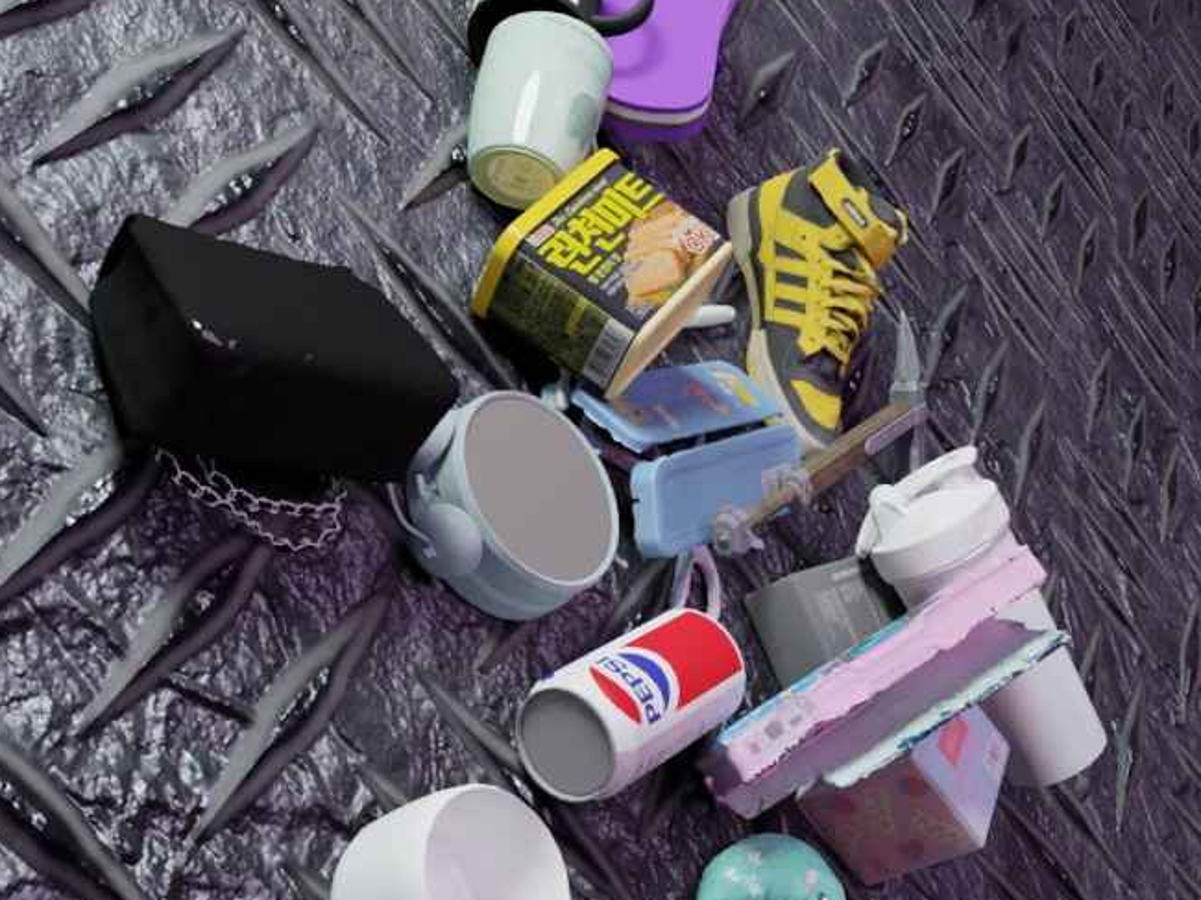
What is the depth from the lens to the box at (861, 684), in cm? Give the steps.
Opposite edges: (708, 790), (1043, 576)
Physical size across the line of sight: about 23.2 cm
Size in the image = sqrt((1043 - 708)^2 + (790 - 576)^2) = 398 px
Focal length: about 1700 px
Depth = focal length * physical size / size in the image = 1700 * 23.2 / 398 = 99.1 cm
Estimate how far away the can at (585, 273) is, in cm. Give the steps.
Opposite edges: (662, 191), (539, 350)
Physical size across the line of sight: about 12.1 cm
Size in the image = sqrt((662 - 539)^2 + (350 - 191)^2) = 201 px
Depth = focal length * physical size / size in the image = 1700 * 12.1 / 201 = 102.3 cm
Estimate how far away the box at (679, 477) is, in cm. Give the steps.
Opposite edges: (638, 377), (709, 540)
Physical size across the line of sight: about 11.3 cm
Size in the image = sqrt((709 - 638)^2 + (540 - 377)^2) = 178 px
Depth = focal length * physical size / size in the image = 1700 * 11.3 / 178 = 107.9 cm
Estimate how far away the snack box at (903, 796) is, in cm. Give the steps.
Opposite edges: (823, 839), (1008, 745)
Physical size across the line of sight: about 12.9 cm
Size in the image = sqrt((1008 - 823)^2 + (839 - 745)^2) = 208 px
Depth = focal length * physical size / size in the image = 1700 * 12.9 / 208 = 105.4 cm
